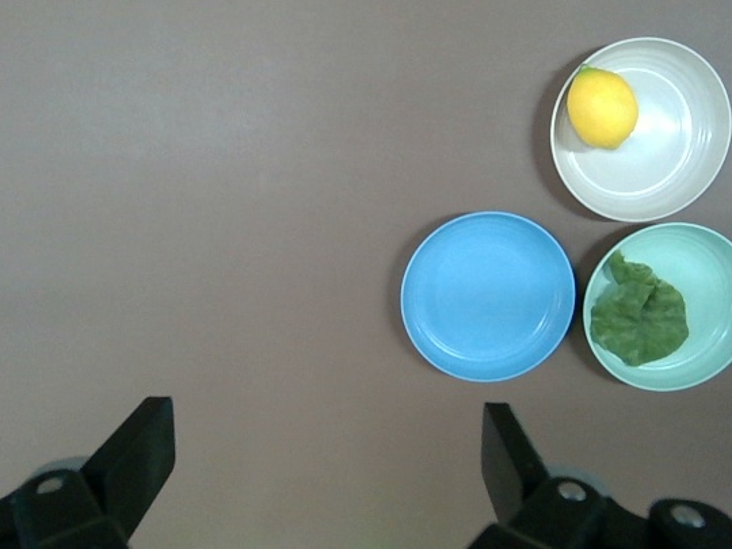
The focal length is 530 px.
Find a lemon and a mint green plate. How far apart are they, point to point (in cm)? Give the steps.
Lemon: at (599, 100), depth ≈ 52.6 cm
Mint green plate: at (690, 256), depth ≈ 59.5 cm
Gap across the image ≈ 21.1 cm
Depth gap = 59.5 - 52.6 = 6.9 cm
Total distance = √(gap across the image² + depth gap²) = √(21.1² + 6.9²) = 22.2 cm
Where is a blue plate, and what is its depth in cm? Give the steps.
Position in the image: (488, 283)
Edge pixels: (401, 296), (574, 296)
Apparent size = 574 - 401 = 173 px
Real size ≈ 19.4 cm
Depth = focal length × real size / apparent size = 530 × 19.4 / 173 = 59.4 cm
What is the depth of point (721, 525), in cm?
9.4
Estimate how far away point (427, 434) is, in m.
0.64
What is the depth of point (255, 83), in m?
0.58
